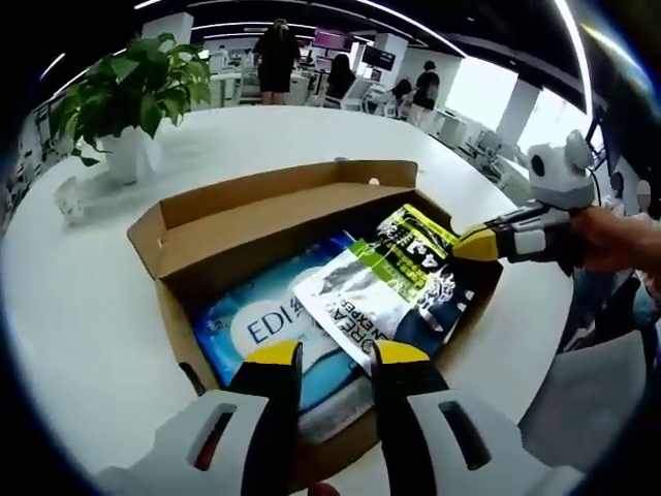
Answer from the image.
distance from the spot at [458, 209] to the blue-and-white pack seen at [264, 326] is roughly 47.7 centimetres
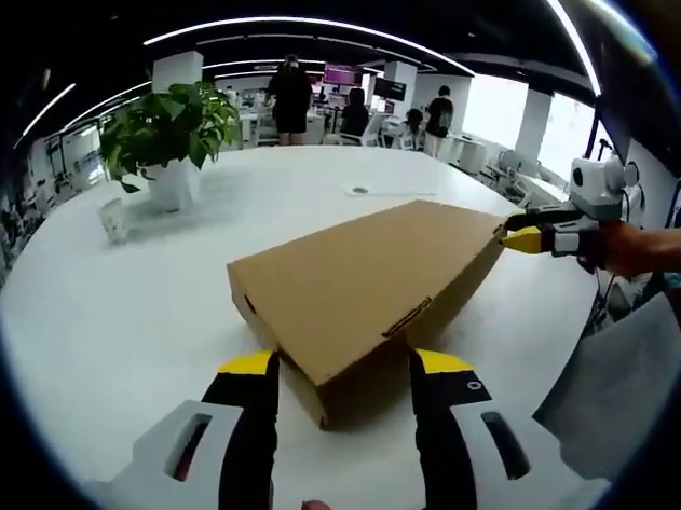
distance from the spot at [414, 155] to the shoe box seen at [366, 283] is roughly 118.2 centimetres
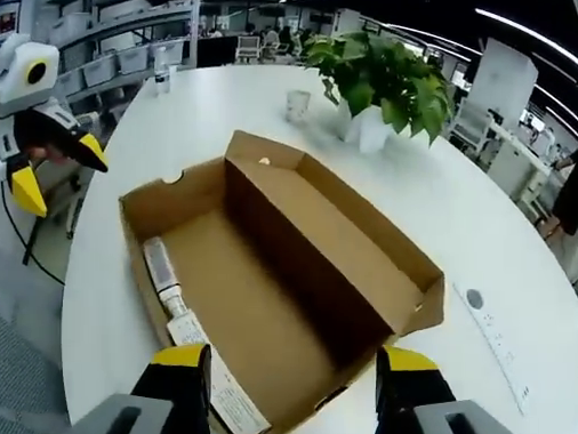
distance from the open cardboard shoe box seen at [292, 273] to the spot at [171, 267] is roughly 14.2 centimetres
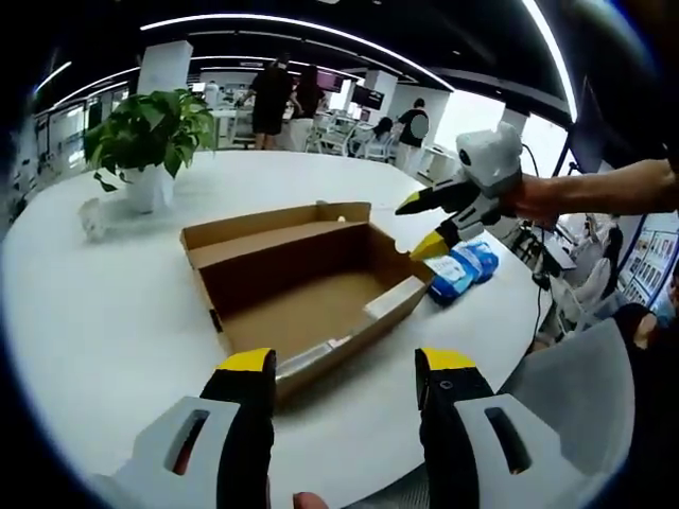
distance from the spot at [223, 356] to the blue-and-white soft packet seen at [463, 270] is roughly 47.8 centimetres
